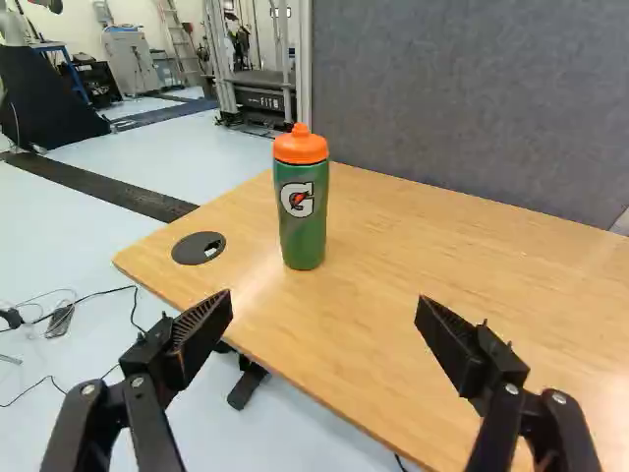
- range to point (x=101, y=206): 186.3 centimeters
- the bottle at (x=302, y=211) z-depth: 31.8 centimeters
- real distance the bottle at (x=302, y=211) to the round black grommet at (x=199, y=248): 23.7 centimeters
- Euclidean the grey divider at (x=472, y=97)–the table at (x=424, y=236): 34.7 centimeters
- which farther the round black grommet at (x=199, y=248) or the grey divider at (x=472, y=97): The grey divider
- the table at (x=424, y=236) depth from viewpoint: 48.0 centimeters
